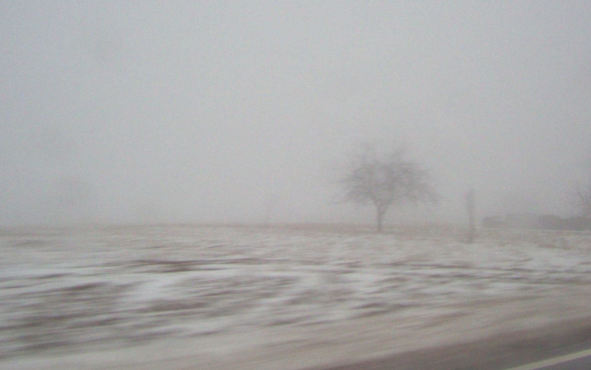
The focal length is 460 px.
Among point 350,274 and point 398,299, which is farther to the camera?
point 350,274

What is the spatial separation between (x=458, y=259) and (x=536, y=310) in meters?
7.56

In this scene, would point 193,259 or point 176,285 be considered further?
point 193,259

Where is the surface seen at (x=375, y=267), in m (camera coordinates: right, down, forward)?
(2.26, 2.24, 12.77)

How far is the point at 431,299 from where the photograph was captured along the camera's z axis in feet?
27.0

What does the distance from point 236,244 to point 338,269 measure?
8208 millimetres

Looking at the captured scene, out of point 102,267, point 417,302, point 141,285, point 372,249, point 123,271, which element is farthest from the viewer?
point 372,249

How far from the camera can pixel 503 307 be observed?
7.25 meters

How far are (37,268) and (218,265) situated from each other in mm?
4309

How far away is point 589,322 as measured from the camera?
6.62 metres

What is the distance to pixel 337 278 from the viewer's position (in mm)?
9942

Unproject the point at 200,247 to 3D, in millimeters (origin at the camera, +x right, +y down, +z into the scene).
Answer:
(-3616, 2297, 17207)

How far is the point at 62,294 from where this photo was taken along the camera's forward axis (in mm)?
7661

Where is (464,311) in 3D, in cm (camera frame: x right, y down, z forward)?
(271, 195, 726)

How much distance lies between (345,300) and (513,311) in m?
2.66

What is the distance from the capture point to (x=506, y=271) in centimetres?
1211

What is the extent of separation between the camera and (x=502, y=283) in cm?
1054

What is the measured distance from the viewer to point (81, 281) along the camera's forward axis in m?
8.82

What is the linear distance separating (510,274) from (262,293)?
724 cm

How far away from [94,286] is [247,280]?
9.80 ft

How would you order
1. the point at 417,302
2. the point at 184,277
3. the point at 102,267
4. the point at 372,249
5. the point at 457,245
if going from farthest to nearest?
the point at 457,245
the point at 372,249
the point at 102,267
the point at 184,277
the point at 417,302

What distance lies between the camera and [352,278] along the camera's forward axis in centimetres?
1019

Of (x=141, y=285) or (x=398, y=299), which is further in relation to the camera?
(x=141, y=285)
